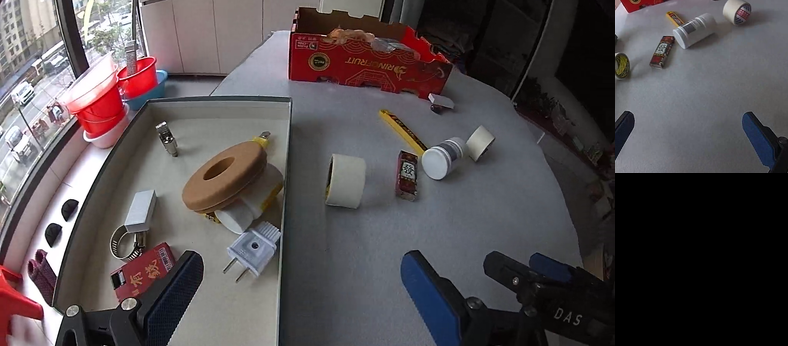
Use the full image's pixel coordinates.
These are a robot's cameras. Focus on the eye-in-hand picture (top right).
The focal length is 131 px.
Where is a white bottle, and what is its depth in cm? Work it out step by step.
Pixel: (695, 30)
Opposite edges: (690, 20), (701, 40)
Size in pixels = sqrt((701 - 690)**2 + (40 - 20)**2) = 23 px
True size ~ 3.8 cm
Depth = focal length * true size / size in pixels = 131 * 3.8 / 23 = 21.6 cm
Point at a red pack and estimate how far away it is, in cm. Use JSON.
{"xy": [662, 52], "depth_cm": 22.1}
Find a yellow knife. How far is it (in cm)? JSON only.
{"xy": [675, 18], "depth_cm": 26.8}
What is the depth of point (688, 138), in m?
0.156
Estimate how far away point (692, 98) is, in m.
0.182
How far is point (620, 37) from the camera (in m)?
0.296
